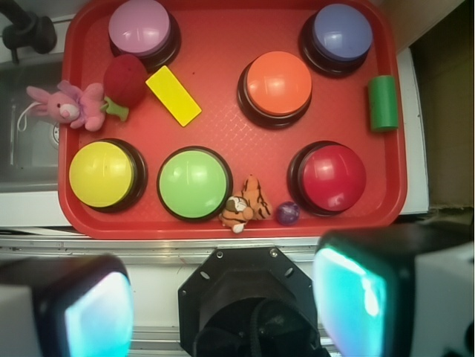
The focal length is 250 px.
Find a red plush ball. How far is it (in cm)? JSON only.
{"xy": [125, 79], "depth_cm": 25.5}
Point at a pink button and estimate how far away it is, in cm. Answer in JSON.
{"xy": [142, 28], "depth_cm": 26.1}
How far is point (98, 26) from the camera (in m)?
0.293
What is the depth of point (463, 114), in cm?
25.8
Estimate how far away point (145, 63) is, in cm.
27.6
